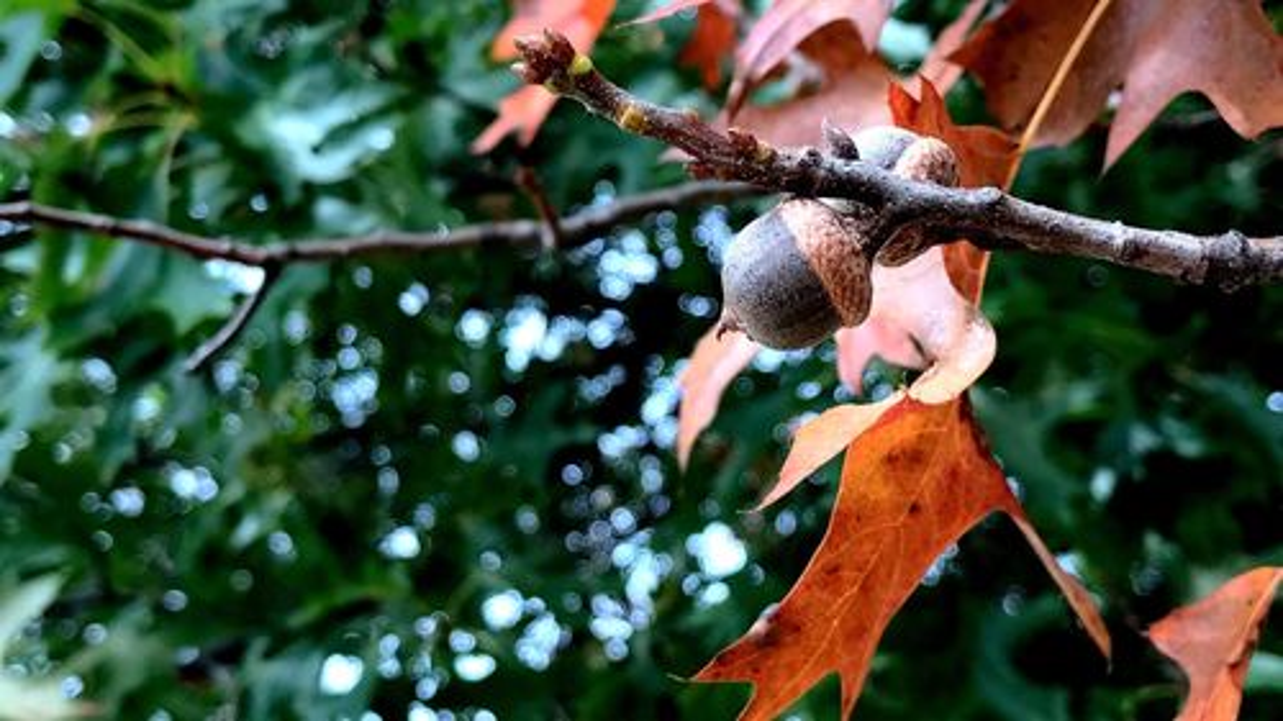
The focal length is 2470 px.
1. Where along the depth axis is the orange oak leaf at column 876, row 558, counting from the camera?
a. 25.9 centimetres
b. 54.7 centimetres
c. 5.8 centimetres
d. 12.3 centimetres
a
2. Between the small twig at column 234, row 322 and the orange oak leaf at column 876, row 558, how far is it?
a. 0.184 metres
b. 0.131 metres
b
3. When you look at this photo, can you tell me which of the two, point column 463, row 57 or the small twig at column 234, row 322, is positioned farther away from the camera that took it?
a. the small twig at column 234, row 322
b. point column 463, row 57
b
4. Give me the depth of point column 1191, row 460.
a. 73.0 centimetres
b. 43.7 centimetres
b
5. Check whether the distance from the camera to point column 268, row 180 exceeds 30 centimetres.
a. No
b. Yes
b
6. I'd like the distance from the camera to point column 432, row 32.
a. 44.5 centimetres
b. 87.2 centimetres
a
